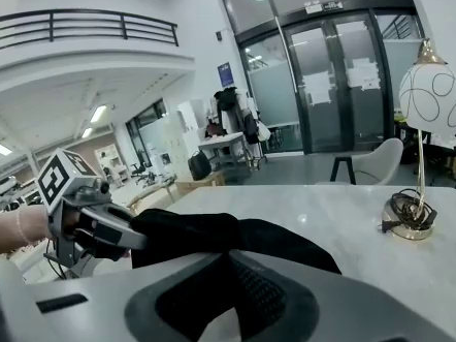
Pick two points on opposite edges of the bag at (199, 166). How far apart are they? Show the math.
True size ~ 38.7 cm
Endpoints: (193, 154), (204, 177)
Apparent size = sqrt((204 - 193)**2 + (177 - 154)**2) = 25 px
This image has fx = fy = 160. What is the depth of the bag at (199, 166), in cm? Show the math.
Distance from the camera = focal length * true size / apparent size = 160 * 38.7 / 25 = 247.7 cm
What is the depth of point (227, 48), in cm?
251.0
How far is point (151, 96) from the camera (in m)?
4.011
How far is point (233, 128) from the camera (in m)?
2.836
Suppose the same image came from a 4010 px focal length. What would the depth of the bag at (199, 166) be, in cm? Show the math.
Distance from the camera = focal length * true size / apparent size = 4010 * 38.7 / 25 = 6207.5 cm
